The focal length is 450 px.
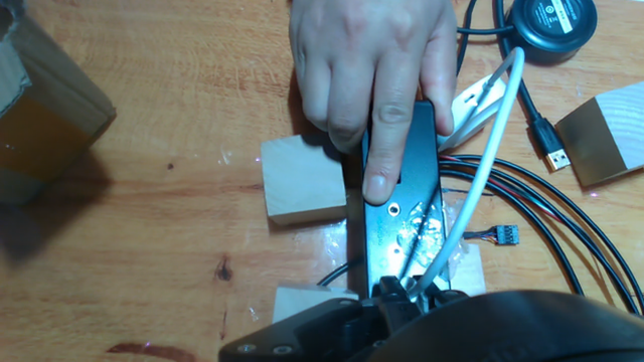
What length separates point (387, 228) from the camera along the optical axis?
0.769ft

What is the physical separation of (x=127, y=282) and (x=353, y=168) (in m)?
0.175

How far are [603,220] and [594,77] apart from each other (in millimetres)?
106

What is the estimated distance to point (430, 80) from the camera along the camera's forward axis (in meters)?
0.249

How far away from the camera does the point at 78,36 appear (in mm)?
356

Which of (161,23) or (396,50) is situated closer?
(396,50)

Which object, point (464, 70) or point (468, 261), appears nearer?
point (468, 261)

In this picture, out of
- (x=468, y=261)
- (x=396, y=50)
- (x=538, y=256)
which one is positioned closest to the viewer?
(x=396, y=50)

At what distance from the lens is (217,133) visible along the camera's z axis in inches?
13.23

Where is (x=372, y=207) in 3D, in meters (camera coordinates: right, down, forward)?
(0.023, 0.013, 0.239)

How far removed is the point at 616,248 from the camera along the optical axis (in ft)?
0.984

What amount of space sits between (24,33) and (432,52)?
215 mm

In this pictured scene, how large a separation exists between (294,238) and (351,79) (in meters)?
0.137

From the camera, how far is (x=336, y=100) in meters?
0.226

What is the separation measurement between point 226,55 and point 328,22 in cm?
15.4

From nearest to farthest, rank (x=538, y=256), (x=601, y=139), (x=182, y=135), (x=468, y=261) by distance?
(x=468, y=261) → (x=601, y=139) → (x=538, y=256) → (x=182, y=135)

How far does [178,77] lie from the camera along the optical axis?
1.137ft

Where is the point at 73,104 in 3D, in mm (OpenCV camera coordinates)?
(-163, -51, 293)

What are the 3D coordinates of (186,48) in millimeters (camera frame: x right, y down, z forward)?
(-109, -103, 352)

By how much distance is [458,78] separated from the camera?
34.0 centimetres

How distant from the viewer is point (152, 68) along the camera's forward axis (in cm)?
34.9

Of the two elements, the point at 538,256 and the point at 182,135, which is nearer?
the point at 538,256

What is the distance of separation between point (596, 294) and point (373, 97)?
0.208 meters
